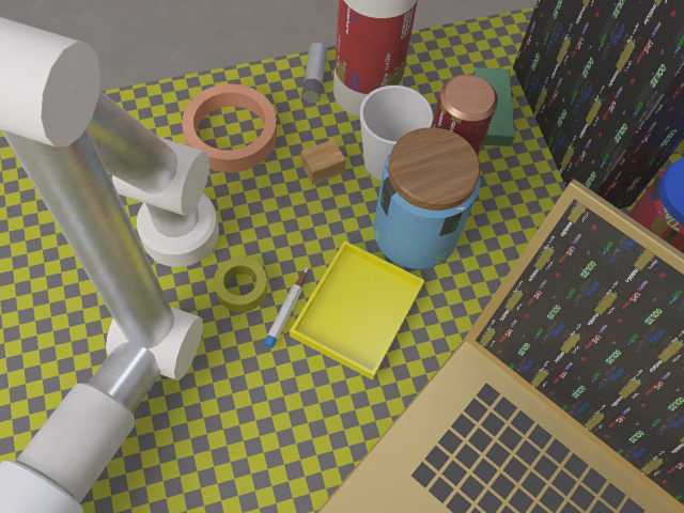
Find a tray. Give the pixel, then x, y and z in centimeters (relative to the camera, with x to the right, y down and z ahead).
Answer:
(357, 309), at (1.5, 5.1, 71.2)

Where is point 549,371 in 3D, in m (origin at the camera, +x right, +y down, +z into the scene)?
(0.181, 0.100, 0.645)

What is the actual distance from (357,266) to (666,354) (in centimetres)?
29.5

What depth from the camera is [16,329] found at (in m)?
0.689

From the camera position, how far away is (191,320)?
0.628 m

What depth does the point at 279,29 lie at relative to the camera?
182.7 cm

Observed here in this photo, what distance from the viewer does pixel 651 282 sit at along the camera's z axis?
1.763ft

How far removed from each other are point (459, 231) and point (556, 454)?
0.711ft

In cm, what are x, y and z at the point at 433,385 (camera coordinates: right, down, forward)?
(8.3, 11.7, 67.3)

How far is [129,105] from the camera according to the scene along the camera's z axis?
81.2 centimetres

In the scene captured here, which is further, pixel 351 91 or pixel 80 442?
pixel 351 91

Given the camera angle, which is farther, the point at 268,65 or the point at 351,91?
the point at 268,65

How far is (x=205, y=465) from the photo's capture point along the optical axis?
642 mm

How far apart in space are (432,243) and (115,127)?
0.317 m

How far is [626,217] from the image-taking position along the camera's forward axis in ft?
1.734

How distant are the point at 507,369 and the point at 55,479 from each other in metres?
0.393

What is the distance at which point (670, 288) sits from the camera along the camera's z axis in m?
0.530

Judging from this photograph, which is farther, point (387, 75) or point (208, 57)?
point (208, 57)
